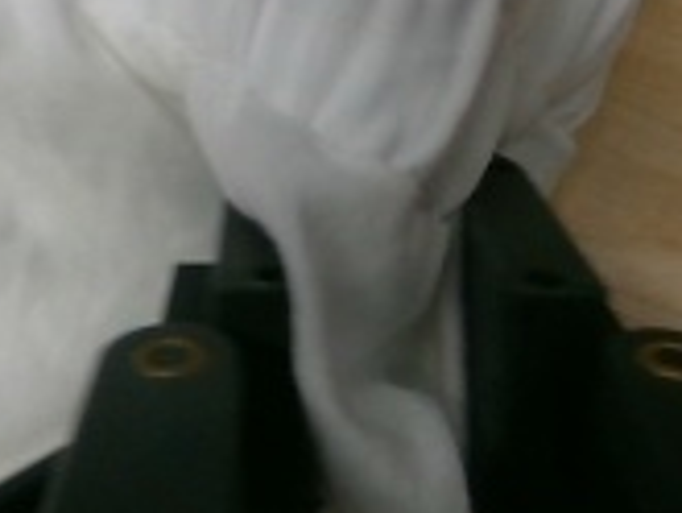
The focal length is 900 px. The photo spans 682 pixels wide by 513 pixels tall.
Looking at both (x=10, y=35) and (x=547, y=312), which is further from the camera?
(x=10, y=35)

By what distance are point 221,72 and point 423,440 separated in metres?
0.041

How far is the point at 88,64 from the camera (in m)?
0.102

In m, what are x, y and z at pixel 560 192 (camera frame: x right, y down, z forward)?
(0.028, -0.008, 0.116)

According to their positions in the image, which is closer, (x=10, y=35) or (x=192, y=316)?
(x=192, y=316)

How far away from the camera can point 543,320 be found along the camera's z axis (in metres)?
0.073

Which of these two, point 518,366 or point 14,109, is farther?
point 14,109

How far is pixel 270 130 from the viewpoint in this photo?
8.6 centimetres

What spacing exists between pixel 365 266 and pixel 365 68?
0.020 metres

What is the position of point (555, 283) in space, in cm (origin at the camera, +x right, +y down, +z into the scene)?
(1.7, 0.2, 7.6)

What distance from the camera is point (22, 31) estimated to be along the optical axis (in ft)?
0.350

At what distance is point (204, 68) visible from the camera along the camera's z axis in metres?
0.092

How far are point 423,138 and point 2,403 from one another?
52 millimetres

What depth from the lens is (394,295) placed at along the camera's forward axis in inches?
3.22

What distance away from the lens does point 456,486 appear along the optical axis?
0.079 meters

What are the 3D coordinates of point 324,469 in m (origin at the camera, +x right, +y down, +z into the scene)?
(-0.002, 0.018, 0.077)

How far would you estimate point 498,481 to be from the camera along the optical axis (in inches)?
3.02

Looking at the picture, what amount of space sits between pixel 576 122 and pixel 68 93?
6.3 cm

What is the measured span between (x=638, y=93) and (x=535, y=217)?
51mm

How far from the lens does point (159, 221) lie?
0.097m
